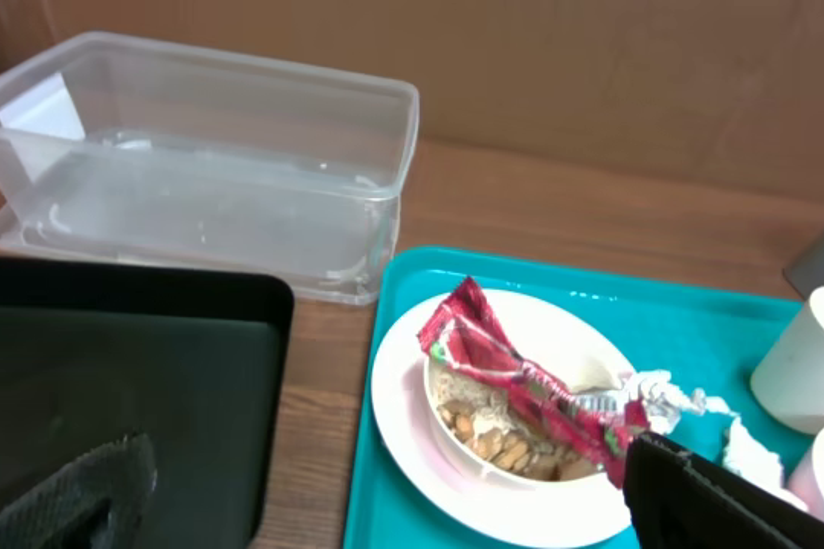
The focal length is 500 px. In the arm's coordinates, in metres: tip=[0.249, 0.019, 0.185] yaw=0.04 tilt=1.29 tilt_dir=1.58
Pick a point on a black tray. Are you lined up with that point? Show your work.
Black tray: pixel (64, 356)
Going straight down, the gripper lands: below the picture
Gap right in the picture ≈ -0.191 m
Gap up in the picture ≈ 0.155 m
Picture right, in the arm's axes = (cos(yaw), sin(yaw)) = (cos(0.04), sin(0.04)) = (0.999, 0.040)
Picture up, in the arm's axes = (-sin(yaw), cos(yaw)) = (-0.040, 0.999)
Move = gap right · picture right + gap up · picture up = -0.191 · (0.999, 0.040) + 0.155 · (-0.040, 0.999) = (-0.197, 0.147) m
Goal = tip + move = (0.249, 0.019) + (-0.197, 0.147) = (0.052, 0.166) m
Distance to move = √((-0.197)² + 0.147²) = 0.246 m
Lined up (within 0.02 m)? 0.246 ≥ 0.02, so no
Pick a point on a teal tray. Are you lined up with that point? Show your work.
Teal tray: pixel (699, 333)
Going straight down, the gripper lands: below the picture
Gap right in the picture ≈ 0.287 m
Gap up in the picture ≈ 0.229 m
Picture right, in the arm's axes = (cos(yaw), sin(yaw)) = (cos(0.04), sin(0.04)) = (0.999, 0.040)
Picture up, in the arm's axes = (-sin(yaw), cos(yaw)) = (-0.040, 0.999)
Move = gap right · picture right + gap up · picture up = 0.287 · (0.999, 0.040) + 0.229 · (-0.040, 0.999) = (0.278, 0.240) m
Goal = tip + move = (0.249, 0.019) + (0.278, 0.240) = (0.527, 0.259) m
Distance to move = √(0.278² + 0.240²) = 0.367 m
Lined up (within 0.02 m)? 0.367 ≥ 0.02, so no
